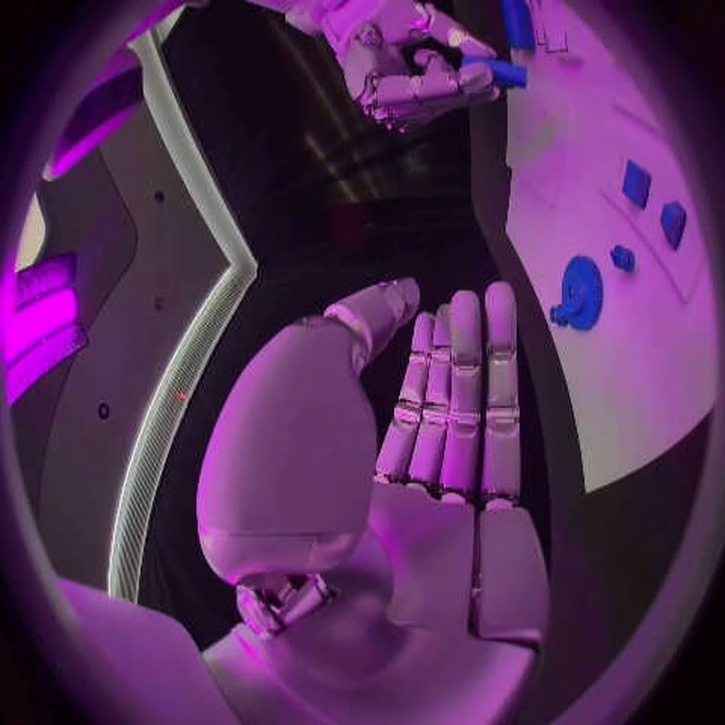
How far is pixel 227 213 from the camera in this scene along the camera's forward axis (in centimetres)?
110.8

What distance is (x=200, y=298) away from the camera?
1122 millimetres

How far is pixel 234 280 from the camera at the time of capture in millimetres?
1281

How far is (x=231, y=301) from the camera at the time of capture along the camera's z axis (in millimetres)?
1249

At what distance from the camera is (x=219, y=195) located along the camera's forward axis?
40.58 inches

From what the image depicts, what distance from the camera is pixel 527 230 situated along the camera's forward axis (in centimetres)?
18.8

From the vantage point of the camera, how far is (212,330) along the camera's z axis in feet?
3.713

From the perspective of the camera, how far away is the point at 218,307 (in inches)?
46.49
